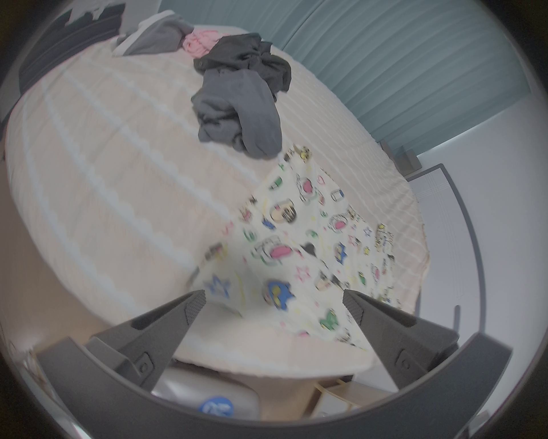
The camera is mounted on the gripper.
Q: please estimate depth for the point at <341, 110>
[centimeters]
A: 74 centimeters.
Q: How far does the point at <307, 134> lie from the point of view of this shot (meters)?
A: Looks like 0.38 meters.
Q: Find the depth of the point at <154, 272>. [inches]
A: Around 5 inches.
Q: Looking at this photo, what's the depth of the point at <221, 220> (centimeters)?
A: Close to 18 centimeters.
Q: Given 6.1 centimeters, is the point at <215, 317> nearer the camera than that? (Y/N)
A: N
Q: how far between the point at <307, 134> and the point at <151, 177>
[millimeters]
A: Around 385 millimeters, point to point.
